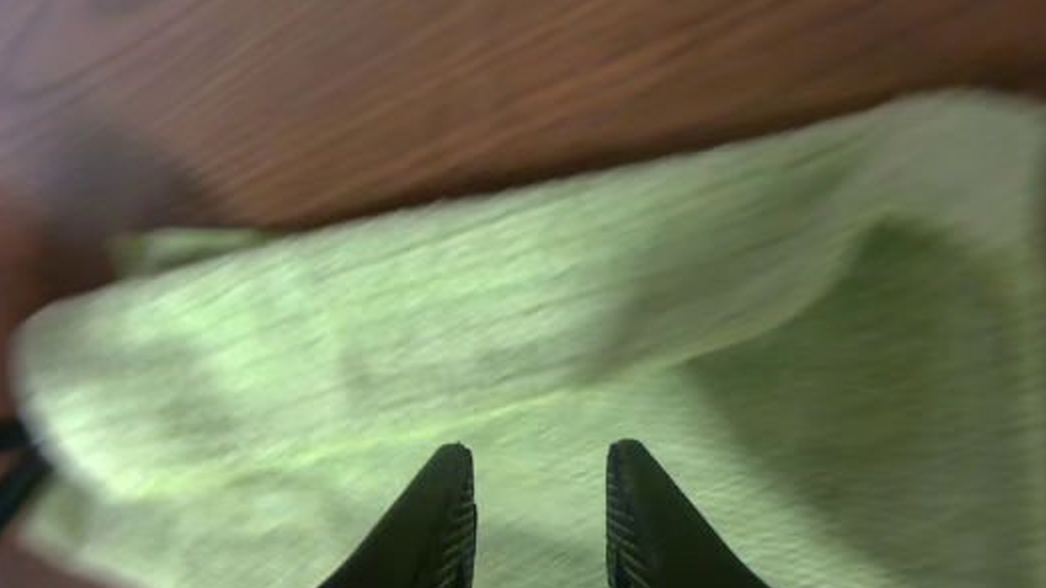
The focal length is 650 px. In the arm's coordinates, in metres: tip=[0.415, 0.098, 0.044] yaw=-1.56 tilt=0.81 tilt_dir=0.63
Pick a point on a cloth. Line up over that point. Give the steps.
Cloth: pixel (763, 305)
Going straight down, the gripper lands at: (662, 459)
Error right in the image: about 0.025 m
Error up in the image: about 0.031 m
Image right, in the arm's axes = (cos(yaw), sin(yaw)) = (cos(-1.56), sin(-1.56)) = (0.011, -1.000)
Image up, in the arm's axes = (-sin(yaw), cos(yaw)) = (1.000, 0.011)
Move = error right * image right + error up * image up = 0.025 * (0.011, -1.000) + 0.031 * (1.000, 0.011) = (0.031, -0.025) m
Goal = tip + move = (0.415, 0.098) + (0.031, -0.025) = (0.446, 0.073) m
Distance to move = sqrt(0.031^2 + (-0.025)^2) = 0.040 m
Lined up before the move (within 0.02 m)? 0.040 >= 0.02, so no
